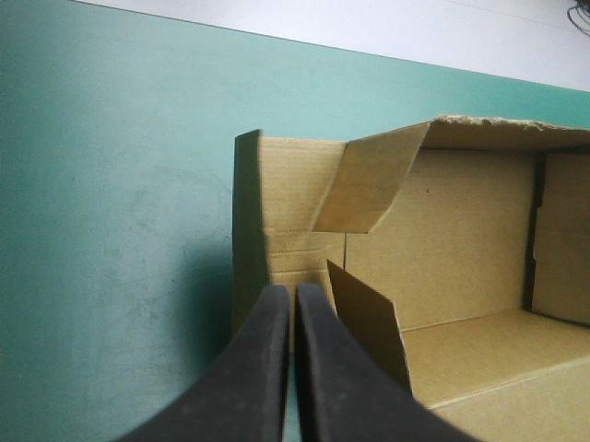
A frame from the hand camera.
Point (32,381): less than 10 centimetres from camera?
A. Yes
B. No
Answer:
B
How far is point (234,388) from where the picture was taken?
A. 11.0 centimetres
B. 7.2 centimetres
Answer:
B
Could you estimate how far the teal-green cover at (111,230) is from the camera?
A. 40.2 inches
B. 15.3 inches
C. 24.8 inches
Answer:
B
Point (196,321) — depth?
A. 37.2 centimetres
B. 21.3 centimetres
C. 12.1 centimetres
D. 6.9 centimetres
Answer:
A
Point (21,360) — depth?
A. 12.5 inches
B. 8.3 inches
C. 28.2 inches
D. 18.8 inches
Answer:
A
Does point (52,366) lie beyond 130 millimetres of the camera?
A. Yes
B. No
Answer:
A
